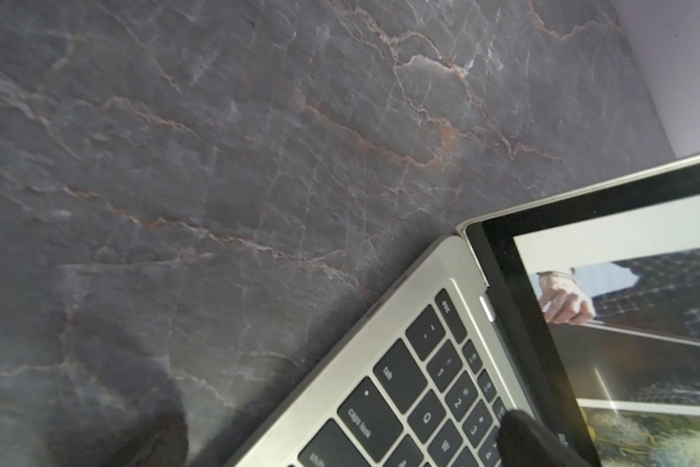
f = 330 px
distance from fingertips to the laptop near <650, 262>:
5 inches
